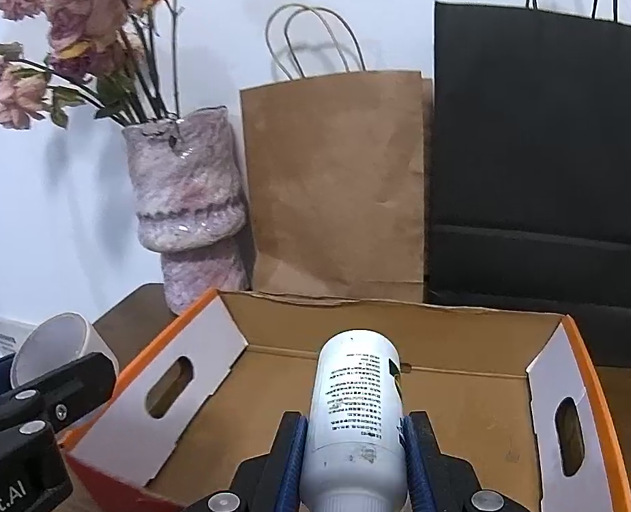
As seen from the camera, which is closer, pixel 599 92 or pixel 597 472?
pixel 597 472

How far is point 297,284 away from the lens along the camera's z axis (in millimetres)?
468

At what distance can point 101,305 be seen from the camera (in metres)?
0.715

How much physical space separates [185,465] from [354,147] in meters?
0.319

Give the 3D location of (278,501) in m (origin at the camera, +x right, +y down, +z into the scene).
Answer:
(-0.008, 0.048, 0.073)

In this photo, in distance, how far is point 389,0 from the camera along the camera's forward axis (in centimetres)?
38.4

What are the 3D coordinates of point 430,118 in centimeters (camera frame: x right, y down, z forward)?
(10.9, -13.8, 38.8)

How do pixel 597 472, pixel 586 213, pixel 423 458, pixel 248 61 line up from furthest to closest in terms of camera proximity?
pixel 248 61 → pixel 586 213 → pixel 597 472 → pixel 423 458

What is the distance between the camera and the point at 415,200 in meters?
0.397

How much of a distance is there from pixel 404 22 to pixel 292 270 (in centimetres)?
30.4

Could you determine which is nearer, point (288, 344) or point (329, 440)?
point (329, 440)

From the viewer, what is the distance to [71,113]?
577 millimetres

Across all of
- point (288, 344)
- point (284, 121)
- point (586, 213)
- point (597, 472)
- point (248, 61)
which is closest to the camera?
point (597, 472)

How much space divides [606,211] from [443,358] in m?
0.196

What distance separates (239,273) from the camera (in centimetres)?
50.5

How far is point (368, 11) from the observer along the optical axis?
39.6cm

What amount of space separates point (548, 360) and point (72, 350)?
0.329 metres

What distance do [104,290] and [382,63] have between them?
0.594 meters

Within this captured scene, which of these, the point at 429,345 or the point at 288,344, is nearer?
the point at 429,345

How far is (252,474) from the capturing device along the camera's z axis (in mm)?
84

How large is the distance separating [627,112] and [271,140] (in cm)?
35.0

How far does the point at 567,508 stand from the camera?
177 mm

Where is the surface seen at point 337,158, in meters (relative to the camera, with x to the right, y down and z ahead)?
(0.020, -0.097, 0.410)
